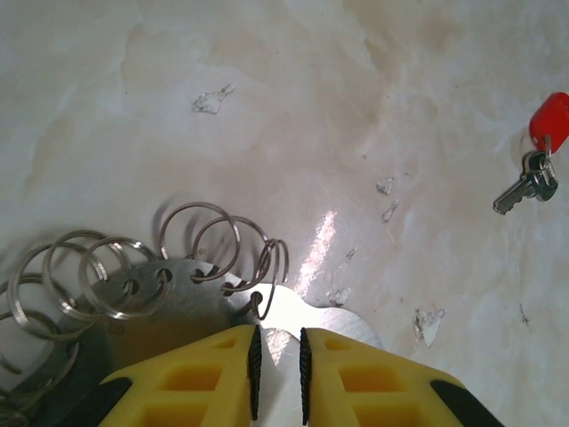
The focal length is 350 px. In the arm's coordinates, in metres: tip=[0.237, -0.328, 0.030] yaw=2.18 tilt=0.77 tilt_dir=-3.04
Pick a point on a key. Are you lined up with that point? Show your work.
Key: pixel (538, 182)
Spot straight below the gripper: (259, 336)
Gap right in the image ≈ 0.147 m
Gap up in the image ≈ 0.067 m
Image right, in the arm's axes = (cos(yaw), sin(yaw)) = (cos(2.18), sin(2.18)) = (-0.572, 0.820)
Image up, in the arm's axes = (-sin(yaw), cos(yaw)) = (-0.820, -0.572)
Move = gap right × image right + gap up × image up = 0.147 × (-0.572, 0.820) + 0.067 × (-0.820, -0.572) = (-0.139, 0.082) m
Goal = tip + move = (0.237, -0.328) + (-0.139, 0.082) = (0.098, -0.246) m
Distance to move = √((-0.139)² + 0.082²) = 0.161 m
Lined up (within 0.02 m)? 0.161 ≥ 0.02, so no
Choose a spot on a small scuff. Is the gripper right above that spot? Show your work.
Small scuff: pixel (428, 320)
Spot straight below the gripper: (259, 336)
Gap right in the image ≈ 0.071 m
Gap up in the image ≈ 0.002 m
Image right, in the arm's axes = (cos(yaw), sin(yaw)) = (cos(2.18), sin(2.18)) = (-0.572, 0.820)
Image up, in the arm's axes = (-sin(yaw), cos(yaw)) = (-0.820, -0.572)
Move = gap right × image right + gap up × image up = 0.071 × (-0.572, 0.820) + 0.002 × (-0.820, -0.572) = (-0.042, 0.057) m
Goal = tip + move = (0.237, -0.328) + (-0.042, 0.057) = (0.195, -0.271) m
Distance to move = √((-0.042)² + 0.057²) = 0.071 m
Lined up (within 0.02 m)? 0.071 ≥ 0.02, so no
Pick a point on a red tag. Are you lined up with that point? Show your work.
Red tag: pixel (549, 120)
Spot straight below the gripper: (259, 336)
Gap right in the image ≈ 0.161 m
Gap up in the image ≈ 0.103 m
Image right, in the arm's axes = (cos(yaw), sin(yaw)) = (cos(2.18), sin(2.18)) = (-0.572, 0.820)
Image up, in the arm's axes = (-sin(yaw), cos(yaw)) = (-0.820, -0.572)
Move = gap right × image right + gap up × image up = 0.161 × (-0.572, 0.820) + 0.103 × (-0.820, -0.572) = (-0.177, 0.073) m
Goal = tip + move = (0.237, -0.328) + (-0.177, 0.073) = (0.060, -0.255) m
Distance to move = √((-0.177)² + 0.073²) = 0.191 m
Lined up (within 0.02 m)? 0.191 ≥ 0.02, so no
